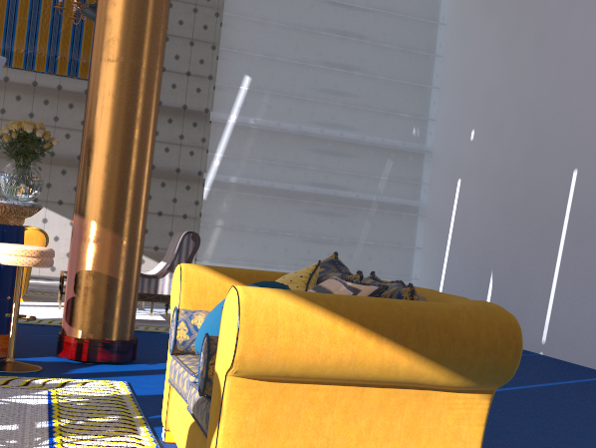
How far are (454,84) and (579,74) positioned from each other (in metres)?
3.40

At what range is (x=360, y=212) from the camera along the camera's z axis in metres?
13.4

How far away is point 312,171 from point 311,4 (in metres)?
2.44

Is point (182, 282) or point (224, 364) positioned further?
point (182, 282)

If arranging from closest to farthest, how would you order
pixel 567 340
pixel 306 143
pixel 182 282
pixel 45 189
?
pixel 182 282 < pixel 567 340 < pixel 45 189 < pixel 306 143

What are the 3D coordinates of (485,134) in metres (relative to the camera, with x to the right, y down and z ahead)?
(2.58, -1.23, 11.98)

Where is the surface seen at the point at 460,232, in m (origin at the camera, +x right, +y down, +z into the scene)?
(2.31, 0.13, 12.38)

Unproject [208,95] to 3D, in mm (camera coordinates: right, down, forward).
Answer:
(-1259, -1834, 12895)

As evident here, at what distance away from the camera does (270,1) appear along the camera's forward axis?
1296 centimetres

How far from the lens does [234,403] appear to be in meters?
2.83

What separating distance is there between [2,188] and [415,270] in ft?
27.5

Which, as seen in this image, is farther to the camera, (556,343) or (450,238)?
(450,238)

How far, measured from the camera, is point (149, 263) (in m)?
12.7

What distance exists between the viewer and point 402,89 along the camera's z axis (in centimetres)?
1352

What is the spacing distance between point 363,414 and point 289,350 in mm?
403

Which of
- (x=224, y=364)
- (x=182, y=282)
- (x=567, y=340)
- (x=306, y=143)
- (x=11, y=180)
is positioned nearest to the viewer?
(x=224, y=364)

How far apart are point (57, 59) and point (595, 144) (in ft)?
23.5

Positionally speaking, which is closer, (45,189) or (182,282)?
(182,282)

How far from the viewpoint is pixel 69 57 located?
1224 cm

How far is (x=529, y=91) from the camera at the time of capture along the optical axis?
430 inches

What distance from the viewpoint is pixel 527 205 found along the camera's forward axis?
1067 centimetres

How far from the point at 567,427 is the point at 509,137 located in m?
6.42

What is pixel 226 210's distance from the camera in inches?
505
